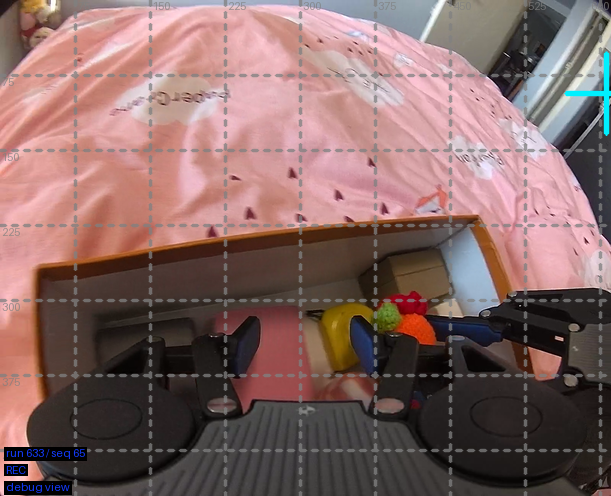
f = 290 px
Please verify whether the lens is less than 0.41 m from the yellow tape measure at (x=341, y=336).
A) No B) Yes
B
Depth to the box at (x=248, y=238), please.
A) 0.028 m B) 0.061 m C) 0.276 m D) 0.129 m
D
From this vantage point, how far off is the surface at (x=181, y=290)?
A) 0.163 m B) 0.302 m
A
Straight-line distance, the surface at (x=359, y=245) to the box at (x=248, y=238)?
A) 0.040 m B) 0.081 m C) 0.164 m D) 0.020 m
B
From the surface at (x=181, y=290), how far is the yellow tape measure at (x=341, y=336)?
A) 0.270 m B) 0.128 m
B
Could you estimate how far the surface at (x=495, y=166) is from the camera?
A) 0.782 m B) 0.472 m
B
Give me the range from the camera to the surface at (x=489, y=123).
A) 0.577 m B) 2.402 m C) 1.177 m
A
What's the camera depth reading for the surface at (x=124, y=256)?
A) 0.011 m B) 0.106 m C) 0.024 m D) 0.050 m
B
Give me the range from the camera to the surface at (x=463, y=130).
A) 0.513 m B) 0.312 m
A
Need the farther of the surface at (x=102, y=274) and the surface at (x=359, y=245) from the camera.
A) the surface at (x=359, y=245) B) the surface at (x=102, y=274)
A
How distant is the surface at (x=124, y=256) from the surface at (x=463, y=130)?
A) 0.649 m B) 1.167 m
A
